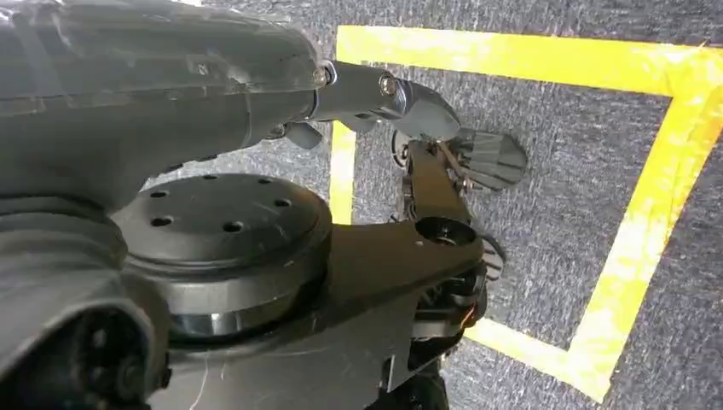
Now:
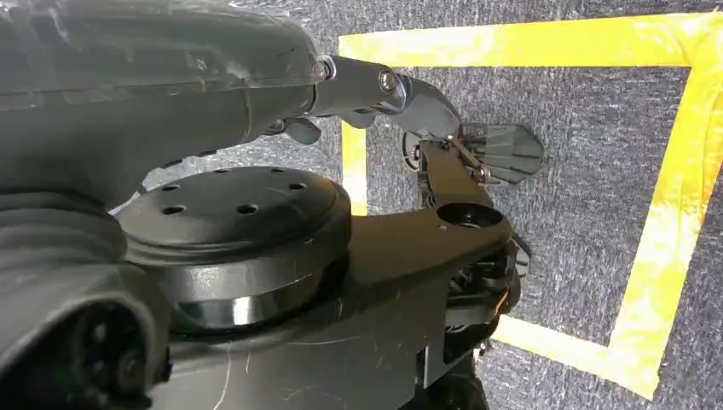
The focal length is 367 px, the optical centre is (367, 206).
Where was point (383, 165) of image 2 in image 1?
[371, 159]
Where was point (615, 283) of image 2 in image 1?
[581, 293]
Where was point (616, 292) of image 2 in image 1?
[581, 302]
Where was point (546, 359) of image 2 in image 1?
[509, 358]
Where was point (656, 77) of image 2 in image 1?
[639, 103]
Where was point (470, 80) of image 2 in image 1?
[463, 85]
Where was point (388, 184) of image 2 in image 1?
[374, 179]
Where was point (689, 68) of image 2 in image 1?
[671, 98]
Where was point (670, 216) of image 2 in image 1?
[637, 236]
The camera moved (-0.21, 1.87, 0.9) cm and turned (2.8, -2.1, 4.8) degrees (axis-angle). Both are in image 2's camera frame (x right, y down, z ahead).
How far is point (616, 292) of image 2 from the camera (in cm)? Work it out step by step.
Same point in image 1: (581, 302)
Lens distortion: small
Without the rotation = (581, 302) rotated by (-2.8, 2.1, -4.8) degrees = (611, 304)
Disparity in y = 304 - 292 = 12 px
Pixels from centre = 304 - 206 = 98 px
Depth = (focal length * move down - pixels from centre * move ahead) / disparity = (367 * 1.87 - 98 * 0.9) / 12 = (686.29 - 88.2) / 12 = 598.09 / 12 = 49.8 cm
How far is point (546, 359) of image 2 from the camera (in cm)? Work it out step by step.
Same point in image 1: (509, 358)
Lens distortion: small
Without the rotation = (509, 358) rotated by (-2.8, 2.1, -4.8) degrees = (541, 368)
Disparity in y = 368 - 359 = 9 px, too small to triangulate
Depth by eye ≈ 57.2 cm
